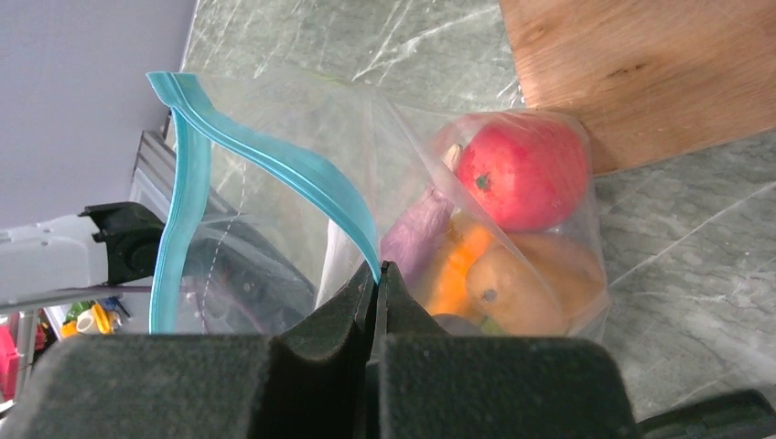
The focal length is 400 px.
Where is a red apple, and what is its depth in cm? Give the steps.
Position in the image: (523, 166)
Edge pixels: (486, 124), (570, 214)
Span in pixels = √((570 − 486)² + (214 − 124)²) = 123 px
Real span ≈ 7.1 cm
Distance from the camera = focal length × real span / span in pixels = 400 × 7.1 / 123 = 23.1 cm
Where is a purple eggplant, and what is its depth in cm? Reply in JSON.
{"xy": [411, 240], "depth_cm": 24.7}
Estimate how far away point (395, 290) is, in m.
0.109
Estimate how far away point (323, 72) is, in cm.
41.7
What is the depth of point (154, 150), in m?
0.641
